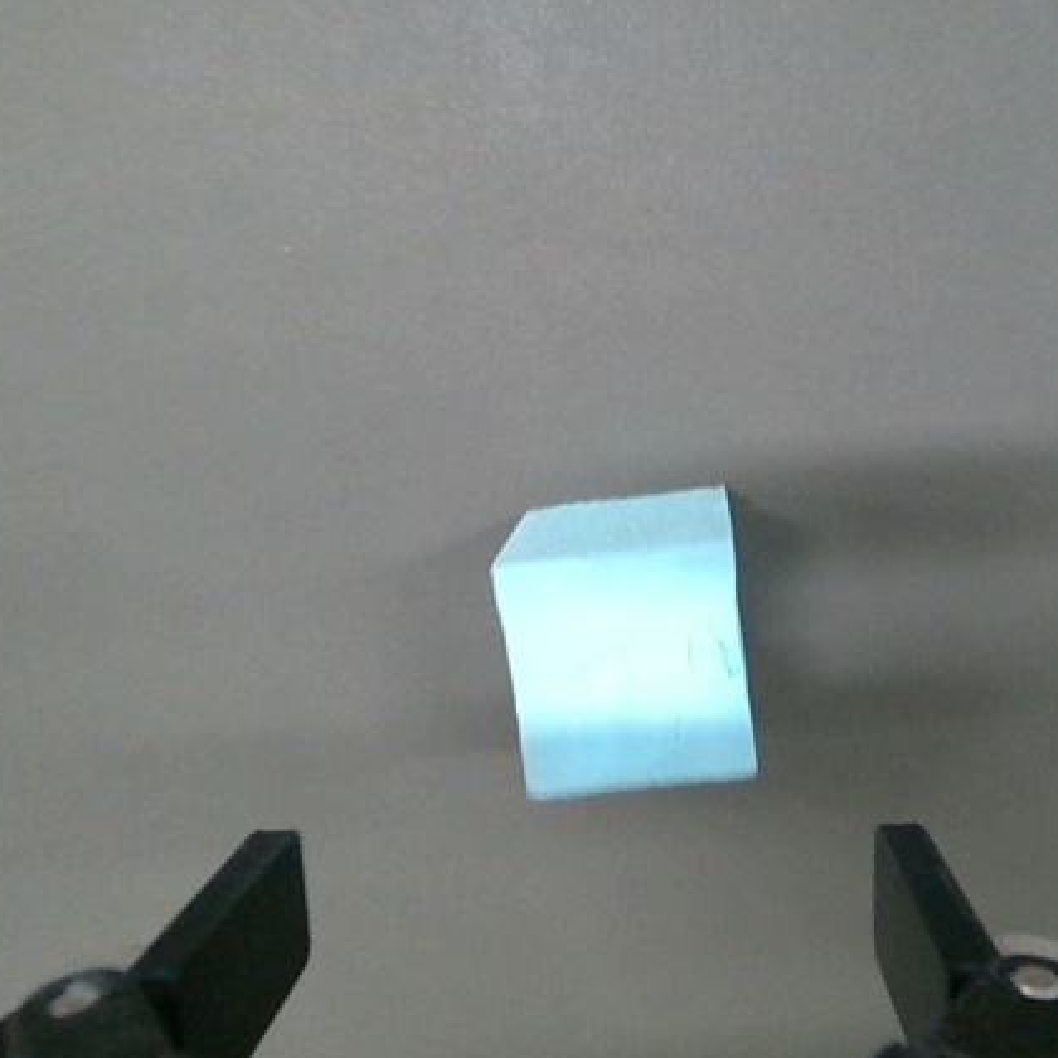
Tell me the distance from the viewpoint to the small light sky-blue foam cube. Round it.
Approx. 23 cm
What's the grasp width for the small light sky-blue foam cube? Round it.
Approx. 5 cm
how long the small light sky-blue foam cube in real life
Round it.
Approx. 8 cm
